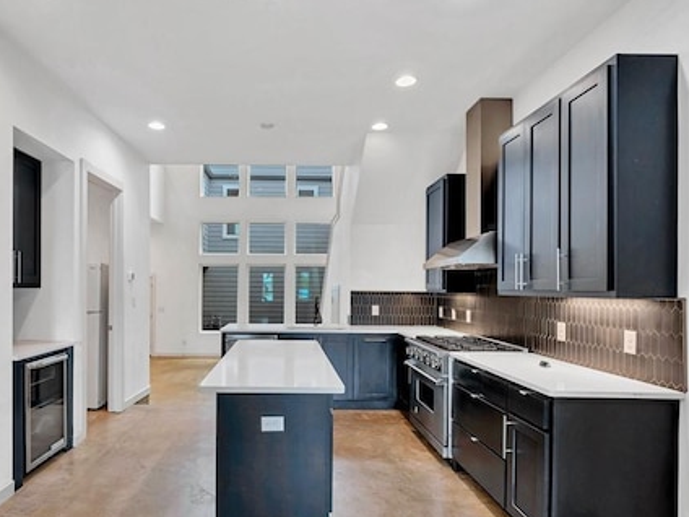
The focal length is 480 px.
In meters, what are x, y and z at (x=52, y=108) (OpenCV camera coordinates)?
(-2.21, -1.14, 3.41)

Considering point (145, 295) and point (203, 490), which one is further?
point (145, 295)

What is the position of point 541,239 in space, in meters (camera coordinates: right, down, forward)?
(1.18, -0.10, 3.11)

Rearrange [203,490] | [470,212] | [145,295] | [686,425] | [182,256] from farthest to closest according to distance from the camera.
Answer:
[182,256], [145,295], [470,212], [203,490], [686,425]

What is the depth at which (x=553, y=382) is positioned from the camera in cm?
258

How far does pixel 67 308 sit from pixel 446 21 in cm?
347

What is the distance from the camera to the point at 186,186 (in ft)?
29.8

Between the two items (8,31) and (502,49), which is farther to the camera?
(502,49)

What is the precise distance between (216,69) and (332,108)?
1.19 m

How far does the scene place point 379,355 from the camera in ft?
17.5

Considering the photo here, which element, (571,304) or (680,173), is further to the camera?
(571,304)

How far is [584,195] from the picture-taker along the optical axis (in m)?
2.69

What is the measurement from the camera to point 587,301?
322 centimetres

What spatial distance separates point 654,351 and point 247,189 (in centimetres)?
775

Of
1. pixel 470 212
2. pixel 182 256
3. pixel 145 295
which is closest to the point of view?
pixel 470 212

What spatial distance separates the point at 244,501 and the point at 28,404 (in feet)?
5.73

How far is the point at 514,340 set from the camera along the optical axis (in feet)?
13.9

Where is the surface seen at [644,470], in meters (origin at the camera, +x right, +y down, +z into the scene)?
(1.39, 1.01, 2.40)

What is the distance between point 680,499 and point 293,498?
183 cm

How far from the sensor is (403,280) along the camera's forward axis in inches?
233

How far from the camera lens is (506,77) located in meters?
3.81

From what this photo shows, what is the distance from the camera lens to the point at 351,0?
105 inches

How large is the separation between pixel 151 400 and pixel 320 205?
519cm
